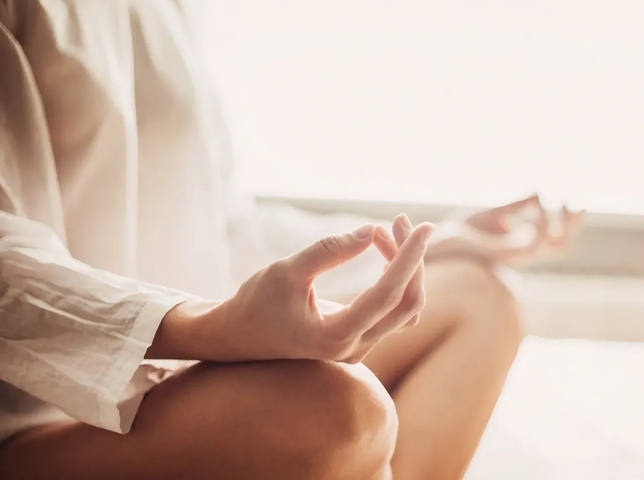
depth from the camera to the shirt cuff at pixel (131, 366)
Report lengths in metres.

0.509

